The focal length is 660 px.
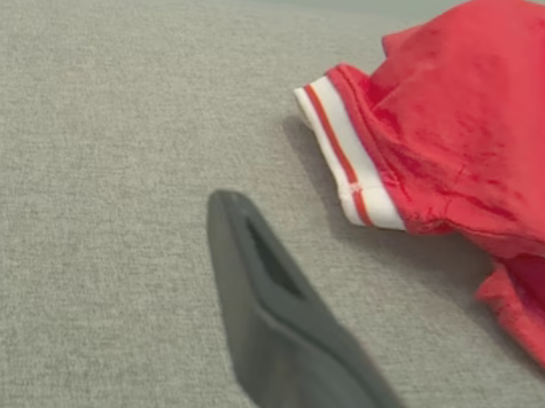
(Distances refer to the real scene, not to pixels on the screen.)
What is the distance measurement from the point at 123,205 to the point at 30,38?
0.466 ft

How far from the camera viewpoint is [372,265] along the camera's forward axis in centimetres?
27.0

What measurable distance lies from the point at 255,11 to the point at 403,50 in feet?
0.631

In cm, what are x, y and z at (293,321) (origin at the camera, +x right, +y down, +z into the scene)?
(0.2, 1.4, 8.3)

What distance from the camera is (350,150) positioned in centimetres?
28.2

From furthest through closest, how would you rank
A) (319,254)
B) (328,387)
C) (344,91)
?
1. (344,91)
2. (319,254)
3. (328,387)

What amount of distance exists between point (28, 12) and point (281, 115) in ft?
0.525

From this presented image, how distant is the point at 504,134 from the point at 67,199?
157mm

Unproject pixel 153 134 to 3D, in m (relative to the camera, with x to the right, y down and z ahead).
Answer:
(-0.051, -0.031, 0.290)

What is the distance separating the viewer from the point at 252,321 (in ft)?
0.283

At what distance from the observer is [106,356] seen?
0.653 feet

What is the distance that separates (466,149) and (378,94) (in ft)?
0.150

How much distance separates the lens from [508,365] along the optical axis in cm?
25.6

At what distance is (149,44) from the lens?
0.362 meters

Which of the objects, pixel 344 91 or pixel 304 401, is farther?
pixel 344 91

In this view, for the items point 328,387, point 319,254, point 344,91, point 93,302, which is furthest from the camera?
point 344,91

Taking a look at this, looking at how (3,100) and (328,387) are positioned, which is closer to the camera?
(328,387)

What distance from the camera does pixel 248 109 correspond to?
13.03 inches

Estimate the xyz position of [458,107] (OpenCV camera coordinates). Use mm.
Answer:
(65, -36, 270)

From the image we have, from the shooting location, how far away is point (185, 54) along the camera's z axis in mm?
365

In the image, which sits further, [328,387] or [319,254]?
[319,254]

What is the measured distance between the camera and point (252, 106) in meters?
0.334

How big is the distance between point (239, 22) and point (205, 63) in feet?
0.282
